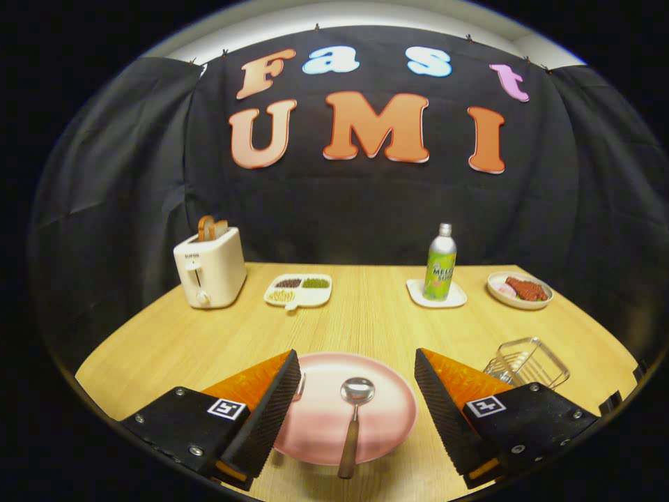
what is distance of the surface at (173, 289) to the camera
Answer in a sentence. Answer: It's roughly 20.8 inches from the lens.
How far apart, point to point, are the surface at (352, 113) and the surface at (487, 404)? Tell me briefly. Answer: approx 32.8 inches
Distance of the surface at (174, 224) relative to the surface at (399, 132)? Tell me briefly. Answer: Estimated: 37.7 inches.
